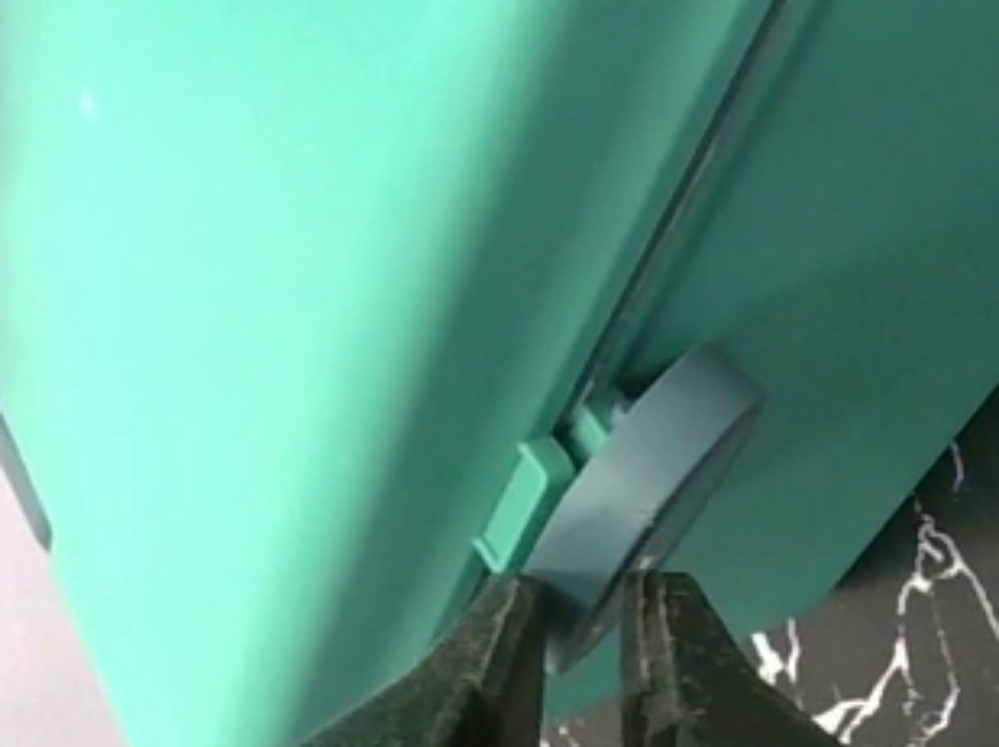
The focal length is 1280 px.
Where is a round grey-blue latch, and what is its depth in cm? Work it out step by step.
Position in the image: (644, 480)
Endpoints: (554, 601), (727, 363)
Apparent size = √((727 - 554)² + (601 - 363)²) = 294 px
Real size ≈ 3.5 cm
Depth = focal length × real size / apparent size = 1280 × 3.5 / 294 = 15.2 cm
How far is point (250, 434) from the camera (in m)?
0.157
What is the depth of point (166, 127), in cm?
15.7
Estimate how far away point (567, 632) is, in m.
0.150
